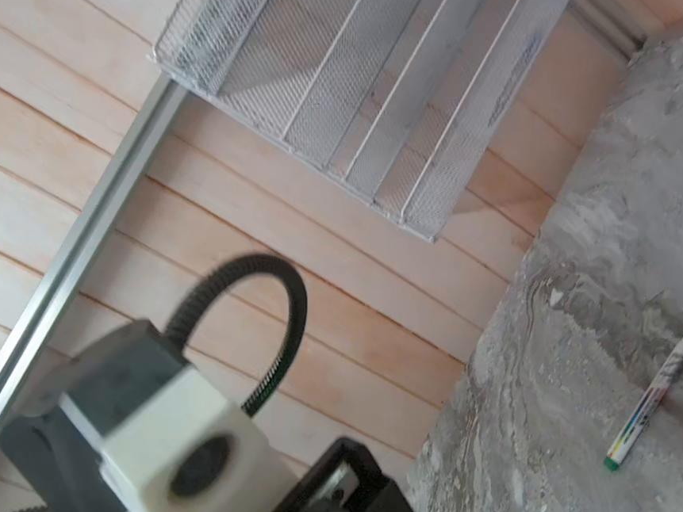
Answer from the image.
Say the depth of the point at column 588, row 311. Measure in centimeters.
about 47.1 centimeters
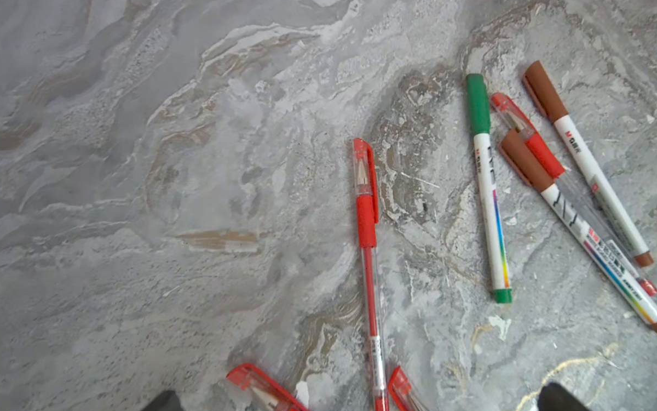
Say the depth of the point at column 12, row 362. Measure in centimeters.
about 21.2 centimeters
